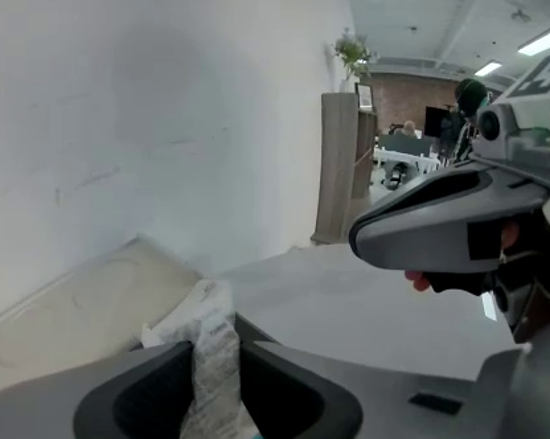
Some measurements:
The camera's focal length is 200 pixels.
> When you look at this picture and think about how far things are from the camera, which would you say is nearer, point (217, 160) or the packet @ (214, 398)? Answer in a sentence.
Point (217, 160) and the packet @ (214, 398) differ in depth, and the closer of them is the packet @ (214, 398).
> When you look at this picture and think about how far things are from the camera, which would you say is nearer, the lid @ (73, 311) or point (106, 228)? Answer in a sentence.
The lid @ (73, 311) and point (106, 228) differ in depth, and the closer of them is the lid @ (73, 311).
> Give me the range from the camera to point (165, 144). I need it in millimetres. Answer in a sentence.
Relative to the camera, point (165, 144) sits at a depth of 257 mm.
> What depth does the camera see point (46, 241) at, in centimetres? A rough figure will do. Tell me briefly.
From the lens, point (46, 241) is about 13 cm away.
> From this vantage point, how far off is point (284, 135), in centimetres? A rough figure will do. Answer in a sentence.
The estimated depth of point (284, 135) from the camera is 56 cm.
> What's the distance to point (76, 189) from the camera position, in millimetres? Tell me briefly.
The z-distance from the camera to point (76, 189) is 157 mm.
